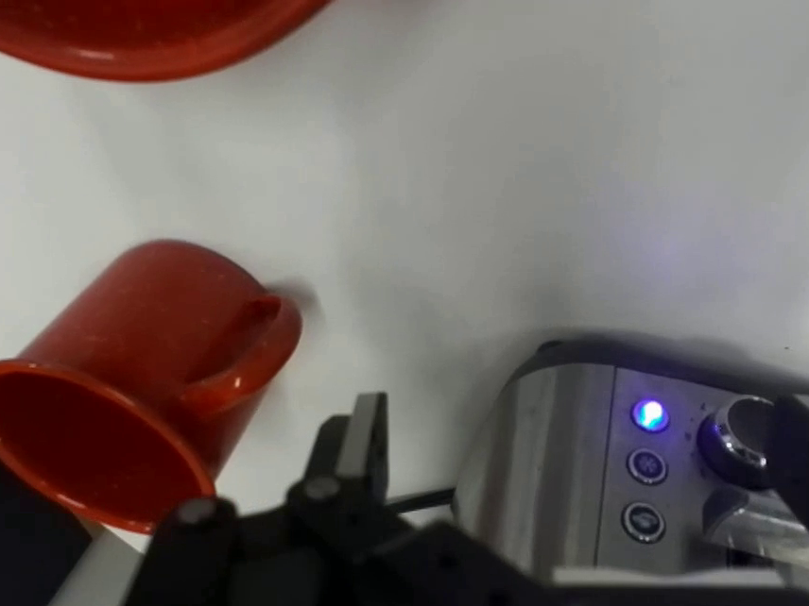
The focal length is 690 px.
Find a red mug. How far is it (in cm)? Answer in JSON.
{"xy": [146, 350], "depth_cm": 22.4}
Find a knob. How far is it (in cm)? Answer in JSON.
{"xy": [731, 440], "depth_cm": 18.8}
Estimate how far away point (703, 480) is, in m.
0.190
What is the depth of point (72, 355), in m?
0.214
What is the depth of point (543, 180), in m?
0.207
